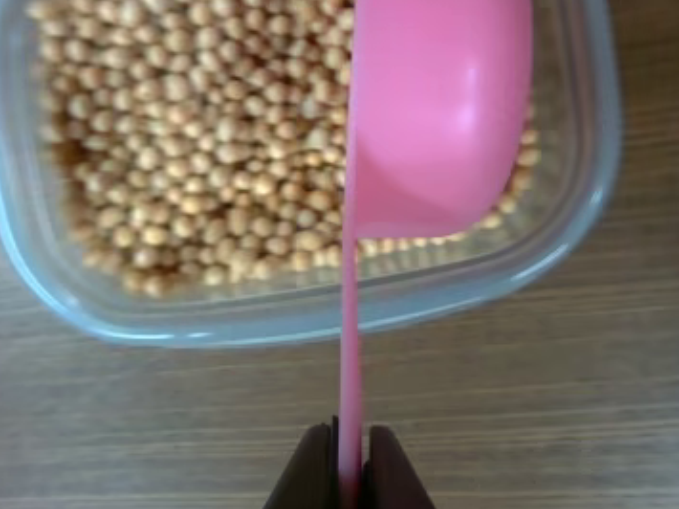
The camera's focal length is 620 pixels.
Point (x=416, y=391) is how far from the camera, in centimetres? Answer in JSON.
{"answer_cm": 23.0}

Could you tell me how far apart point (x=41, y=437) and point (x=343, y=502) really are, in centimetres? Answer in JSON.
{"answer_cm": 21.3}

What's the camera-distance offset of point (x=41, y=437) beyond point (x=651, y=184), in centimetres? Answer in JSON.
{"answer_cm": 3.6}

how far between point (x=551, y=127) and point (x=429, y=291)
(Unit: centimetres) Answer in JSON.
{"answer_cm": 5.6}

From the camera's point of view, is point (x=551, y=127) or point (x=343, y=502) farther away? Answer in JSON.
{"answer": "point (x=551, y=127)"}

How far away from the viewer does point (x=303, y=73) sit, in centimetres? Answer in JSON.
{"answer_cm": 17.7}

